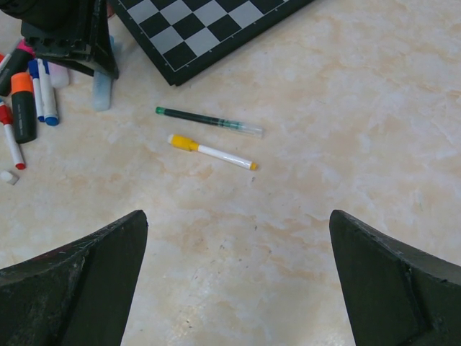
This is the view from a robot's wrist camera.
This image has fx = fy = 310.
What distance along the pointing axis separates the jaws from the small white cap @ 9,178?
Along the gripper's pointing direction, the small white cap @ 9,178 lies ahead of the fingertips by 17 cm.
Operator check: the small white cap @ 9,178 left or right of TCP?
In the photo, the small white cap @ 9,178 is found to the left of the gripper.
